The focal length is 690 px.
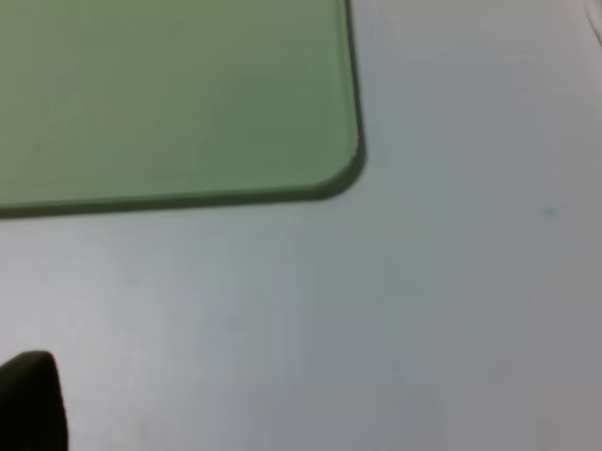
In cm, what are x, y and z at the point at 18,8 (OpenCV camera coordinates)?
(-18.1, -13.9, 45.3)

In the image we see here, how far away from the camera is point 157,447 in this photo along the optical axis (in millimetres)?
358

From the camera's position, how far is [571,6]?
1.513ft

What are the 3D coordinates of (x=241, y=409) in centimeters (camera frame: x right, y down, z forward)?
(-3.1, 9.7, 36.4)

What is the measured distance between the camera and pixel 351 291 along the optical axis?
388 millimetres

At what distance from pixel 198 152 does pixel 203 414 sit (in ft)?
0.49

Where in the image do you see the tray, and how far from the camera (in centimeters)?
(156, 74), 43.5 centimeters

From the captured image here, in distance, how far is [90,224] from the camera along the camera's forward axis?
0.40 metres

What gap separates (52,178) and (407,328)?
22.1 centimetres

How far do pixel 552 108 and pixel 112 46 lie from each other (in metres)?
0.28

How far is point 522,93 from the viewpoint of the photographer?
43.5 cm

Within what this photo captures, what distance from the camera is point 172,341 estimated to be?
14.85 inches

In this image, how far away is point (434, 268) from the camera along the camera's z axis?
15.45 inches

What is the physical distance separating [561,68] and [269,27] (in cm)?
19.0

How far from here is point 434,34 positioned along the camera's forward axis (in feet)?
1.49
